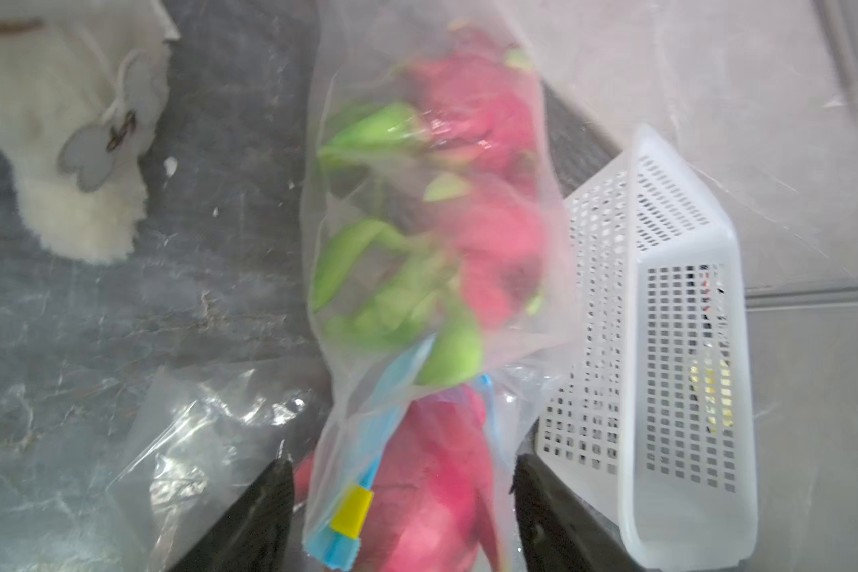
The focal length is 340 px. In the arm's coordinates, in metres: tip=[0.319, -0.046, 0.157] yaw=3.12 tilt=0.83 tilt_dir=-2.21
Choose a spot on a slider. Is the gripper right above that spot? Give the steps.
Slider: pixel (351, 509)
Where the gripper would land: (405, 479)
Offset right in the image ≈ -0.006 m
Offset up in the image ≈ -0.013 m
Image right, in the arm's axes = (cos(yaw), sin(yaw)) = (cos(3.12), sin(3.12)) = (-1.000, 0.022)
Image up, in the arm's axes = (-sin(yaw), cos(yaw)) = (-0.022, -1.000)
Move = offset right × image right + offset up × image up = -0.006 × (-1.000, 0.022) + (-0.013) × (-0.022, -1.000) = (0.006, 0.013) m
New position = tip + move = (0.319, -0.046) + (0.006, 0.013) = (0.325, -0.033) m
Length of the move = √(0.006² + 0.013²) = 0.014 m
Lined up (within 0.02 m)? 0.014 < 0.02, so yes
